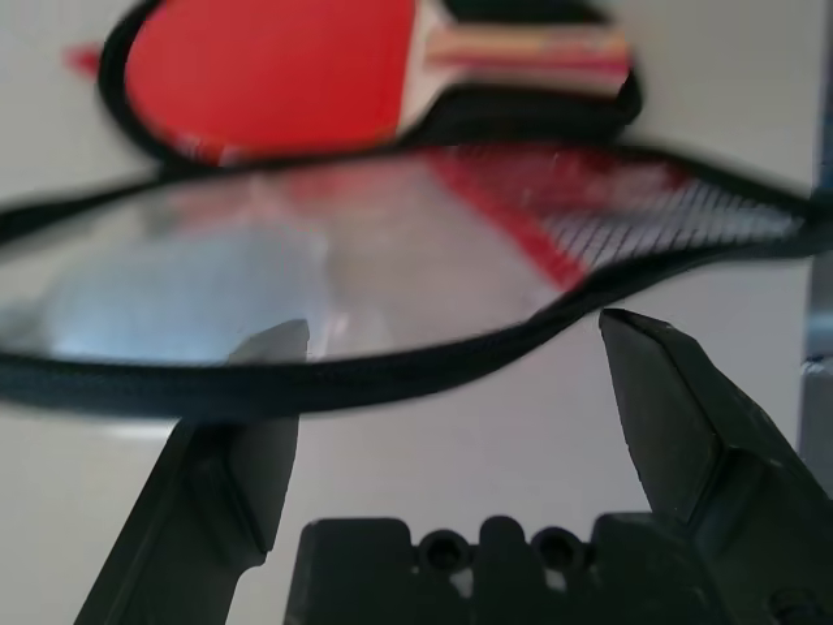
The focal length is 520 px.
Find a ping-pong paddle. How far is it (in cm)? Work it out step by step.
Location: (244, 77)
Opposite edges: (125, 81), (622, 81)
Span in pixels = 622 - 125 = 497 px
Real span ~ 25.9 cm
Distance = focal length * real span / span in pixels = 520 * 25.9 / 497 = 27.1 cm
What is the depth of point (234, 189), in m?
0.23
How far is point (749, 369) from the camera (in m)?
0.20
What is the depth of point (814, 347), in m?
0.20
